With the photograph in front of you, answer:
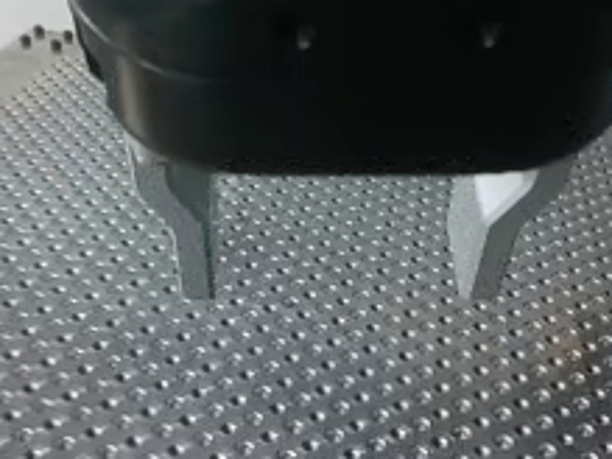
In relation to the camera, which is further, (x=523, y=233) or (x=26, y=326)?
(x=523, y=233)

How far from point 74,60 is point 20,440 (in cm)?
48.3

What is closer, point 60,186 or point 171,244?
point 171,244

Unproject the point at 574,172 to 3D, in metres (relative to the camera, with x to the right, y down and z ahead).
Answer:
(0.212, -0.045, 0.685)

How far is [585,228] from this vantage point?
609 millimetres

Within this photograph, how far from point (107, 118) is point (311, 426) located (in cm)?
36.9

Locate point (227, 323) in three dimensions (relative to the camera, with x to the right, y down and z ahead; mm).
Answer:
(-44, 53, 475)

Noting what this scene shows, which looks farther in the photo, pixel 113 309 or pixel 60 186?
pixel 60 186

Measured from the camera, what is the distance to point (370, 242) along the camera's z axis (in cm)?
56.2

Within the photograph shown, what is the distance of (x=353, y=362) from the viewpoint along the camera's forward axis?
0.455m

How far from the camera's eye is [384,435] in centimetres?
41.0

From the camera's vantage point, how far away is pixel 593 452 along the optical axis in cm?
41.8

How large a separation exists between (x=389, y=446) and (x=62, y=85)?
0.470 m

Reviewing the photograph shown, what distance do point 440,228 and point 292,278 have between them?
0.417 ft

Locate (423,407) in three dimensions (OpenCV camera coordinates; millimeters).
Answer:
(59, 90, 430)

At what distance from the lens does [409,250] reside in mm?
560

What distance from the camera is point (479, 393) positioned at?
0.447m

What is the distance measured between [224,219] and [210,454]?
213 millimetres

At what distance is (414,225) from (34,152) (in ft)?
0.925

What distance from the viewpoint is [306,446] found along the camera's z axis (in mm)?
403

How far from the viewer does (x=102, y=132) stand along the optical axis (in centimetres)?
65.9

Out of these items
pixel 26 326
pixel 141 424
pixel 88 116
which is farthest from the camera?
pixel 88 116

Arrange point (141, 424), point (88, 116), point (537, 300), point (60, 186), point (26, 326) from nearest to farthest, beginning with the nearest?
1. point (141, 424)
2. point (26, 326)
3. point (537, 300)
4. point (60, 186)
5. point (88, 116)
